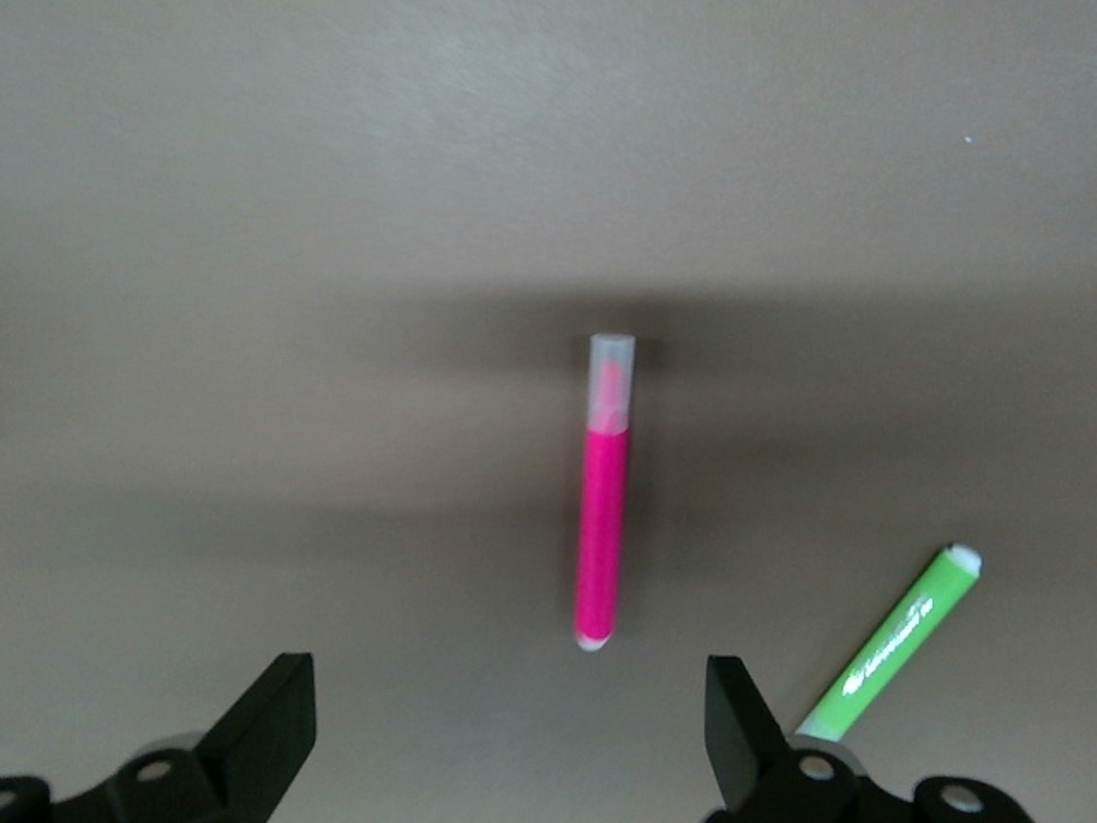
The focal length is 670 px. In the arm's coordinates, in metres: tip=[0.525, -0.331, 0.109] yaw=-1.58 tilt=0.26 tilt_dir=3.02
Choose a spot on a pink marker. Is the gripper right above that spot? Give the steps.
Pink marker: at (602, 515)
Going straight down, the gripper lands at: (534, 481)
Offset right in the image ≈ 0.026 m
Offset up in the image ≈ -0.011 m
Image right, in the arm's axes = (cos(yaw), sin(yaw)) = (cos(-1.58), sin(-1.58)) = (-0.009, -1.000)
Image up, in the arm's axes = (-sin(yaw), cos(yaw)) = (1.000, -0.009)
Move = offset right * image right + offset up * image up = 0.026 * (-0.009, -1.000) + (-0.011) * (1.000, -0.009) = (-0.011, -0.026) m
Goal = tip + move = (0.525, -0.331) + (-0.011, -0.026) = (0.514, -0.357) m
Distance to move = sqrt((-0.011)^2 + (-0.026)^2) = 0.028 m
Lined up (within 0.02 m)? 0.028 >= 0.02, so no
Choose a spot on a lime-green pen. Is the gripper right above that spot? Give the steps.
Lime-green pen: at (893, 645)
Going straight down, the gripper lands at: (534, 481)
Offset right in the image ≈ 0.147 m
Offset up in the image ≈ -0.070 m
Image right, in the arm's axes = (cos(yaw), sin(yaw)) = (cos(-1.58), sin(-1.58)) = (-0.009, -1.000)
Image up, in the arm's axes = (-sin(yaw), cos(yaw)) = (1.000, -0.009)
Move = offset right * image right + offset up * image up = 0.147 * (-0.009, -1.000) + (-0.070) * (1.000, -0.009) = (-0.071, -0.146) m
Goal = tip + move = (0.525, -0.331) + (-0.071, -0.146) = (0.454, -0.477) m
Distance to move = sqrt((-0.071)^2 + (-0.146)^2) = 0.162 m
Lined up (within 0.02 m)? 0.162 >= 0.02, so no
